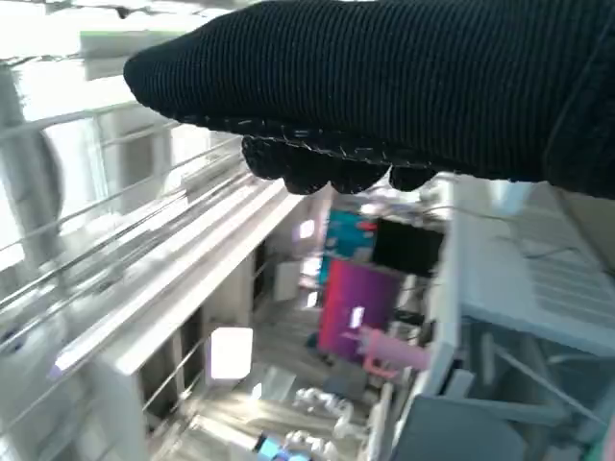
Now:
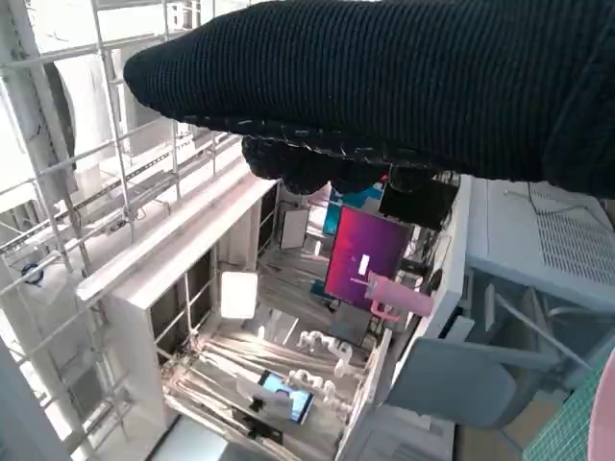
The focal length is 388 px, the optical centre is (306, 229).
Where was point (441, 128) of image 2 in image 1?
on the gripper
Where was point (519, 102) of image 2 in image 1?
on the gripper
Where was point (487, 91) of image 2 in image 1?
on the gripper
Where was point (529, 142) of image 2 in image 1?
on the gripper
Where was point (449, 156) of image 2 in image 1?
on the gripper
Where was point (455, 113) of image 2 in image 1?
on the gripper
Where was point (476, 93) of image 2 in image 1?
on the gripper
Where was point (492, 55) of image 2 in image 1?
on the gripper
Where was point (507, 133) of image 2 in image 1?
on the gripper
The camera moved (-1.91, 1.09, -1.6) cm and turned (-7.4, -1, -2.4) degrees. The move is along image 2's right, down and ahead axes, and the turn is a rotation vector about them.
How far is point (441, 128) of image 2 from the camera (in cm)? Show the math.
Match in image 1: it moves with the camera, so can't triangulate
Estimated depth: about 6.4 cm
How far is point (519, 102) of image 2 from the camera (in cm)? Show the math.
Match in image 1: it moves with the camera, so can't triangulate
Estimated depth: about 5.8 cm
